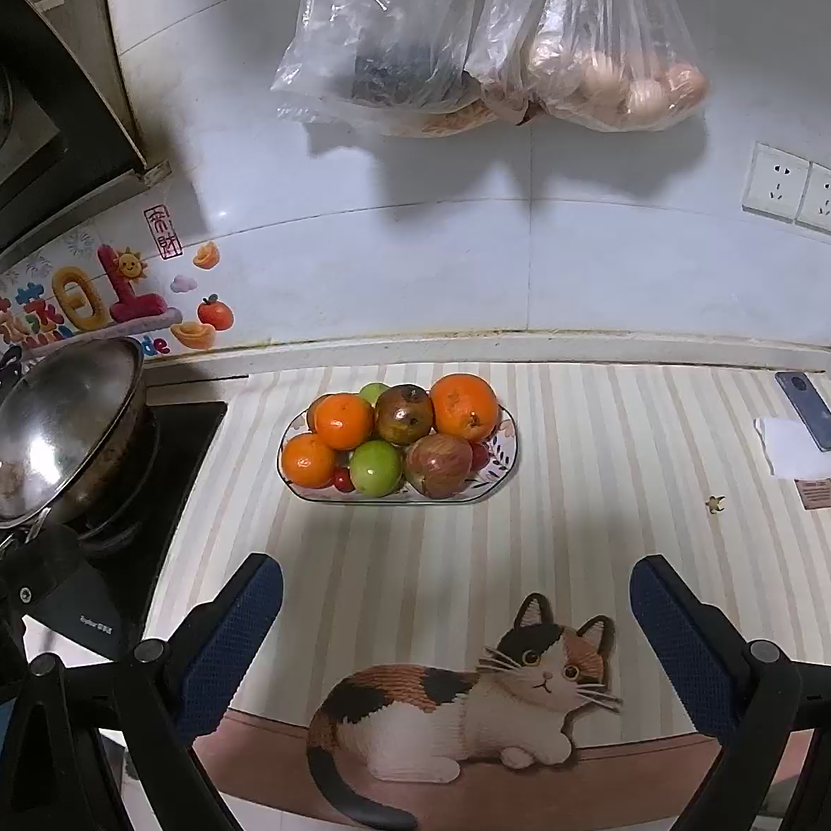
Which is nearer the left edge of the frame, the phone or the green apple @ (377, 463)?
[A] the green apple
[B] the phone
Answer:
A
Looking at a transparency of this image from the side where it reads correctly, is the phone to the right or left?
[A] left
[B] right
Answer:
B
